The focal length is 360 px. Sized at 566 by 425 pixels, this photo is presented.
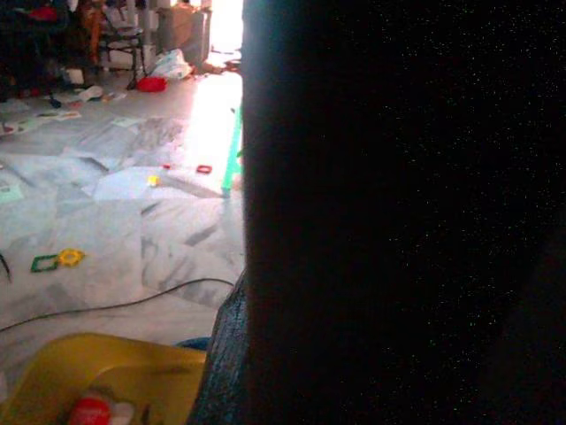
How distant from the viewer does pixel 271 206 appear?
5.1cm

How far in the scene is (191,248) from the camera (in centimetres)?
126.6

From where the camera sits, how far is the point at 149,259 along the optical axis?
1.197 m

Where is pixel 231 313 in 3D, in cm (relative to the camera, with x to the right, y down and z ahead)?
(-1.1, 2.3, 7.7)

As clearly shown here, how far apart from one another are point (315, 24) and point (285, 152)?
0.056ft

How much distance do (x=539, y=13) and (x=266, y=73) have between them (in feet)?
0.120

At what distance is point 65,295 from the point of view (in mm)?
1035

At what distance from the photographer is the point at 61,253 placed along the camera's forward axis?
46.08 inches

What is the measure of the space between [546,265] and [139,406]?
609 mm

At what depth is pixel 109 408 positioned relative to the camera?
518 mm

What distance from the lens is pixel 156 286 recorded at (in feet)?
3.618

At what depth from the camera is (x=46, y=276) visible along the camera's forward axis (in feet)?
3.564

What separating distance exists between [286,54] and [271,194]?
1.9 cm

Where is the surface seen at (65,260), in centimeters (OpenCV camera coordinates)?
(-69.8, 16.9, 114.7)

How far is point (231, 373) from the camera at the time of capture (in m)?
0.063

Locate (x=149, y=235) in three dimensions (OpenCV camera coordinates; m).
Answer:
(-0.483, 0.100, 1.296)

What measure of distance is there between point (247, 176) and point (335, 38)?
0.022m
